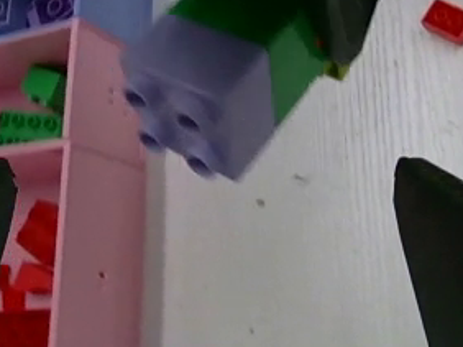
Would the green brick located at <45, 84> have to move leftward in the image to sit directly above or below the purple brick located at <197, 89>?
no

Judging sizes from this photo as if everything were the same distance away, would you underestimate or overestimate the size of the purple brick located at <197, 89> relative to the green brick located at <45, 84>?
overestimate

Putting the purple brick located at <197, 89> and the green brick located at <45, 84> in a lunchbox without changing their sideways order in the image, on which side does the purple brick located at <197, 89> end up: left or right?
right

